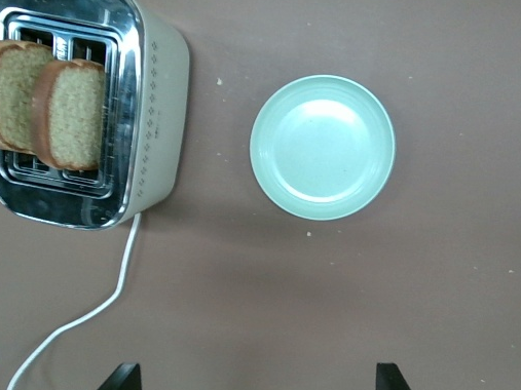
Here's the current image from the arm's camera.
Q: Which way should the gripper move sideways to back away from the toaster at column 74, row 13, left or right, from the camera's view?
A: Right
Q: Taking leftward in the camera view as positive, is the sideways position of the toaster at column 74, row 13 minus that of the gripper positive or negative?
A: Positive
